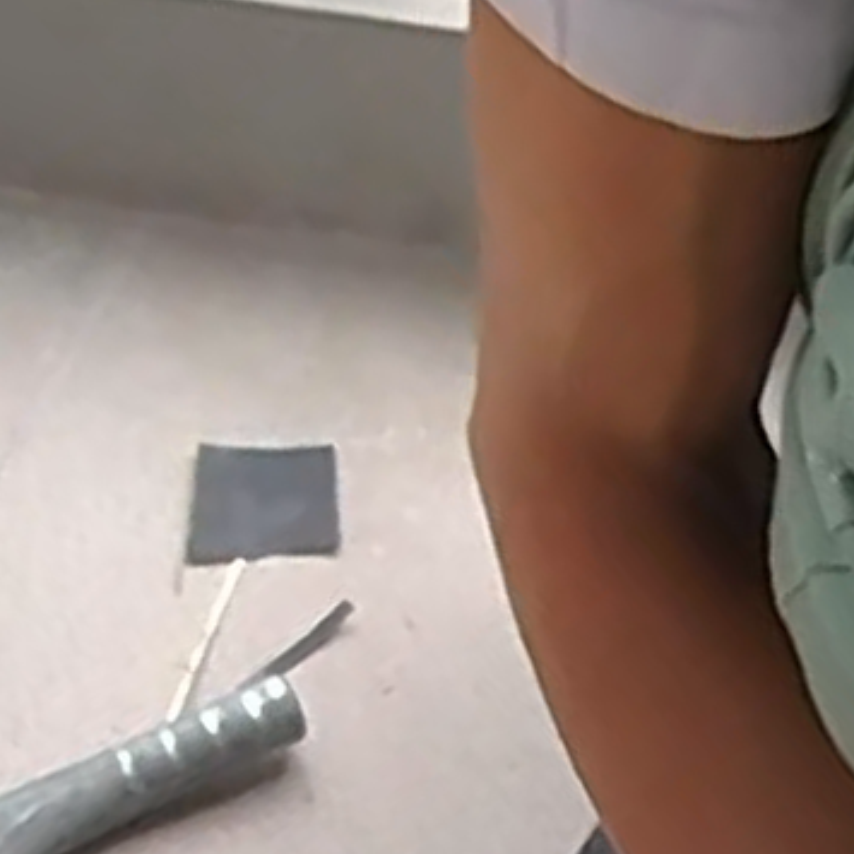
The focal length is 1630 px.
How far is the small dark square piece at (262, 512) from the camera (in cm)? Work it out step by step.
Edges: (188, 505), (340, 505)
Actual span: about 6.2 cm
Span in pixels = 340 - 188 = 152 px
Distance = focal length * actual span / span in pixels = 1630 * 6.2 / 152 = 66.5 cm
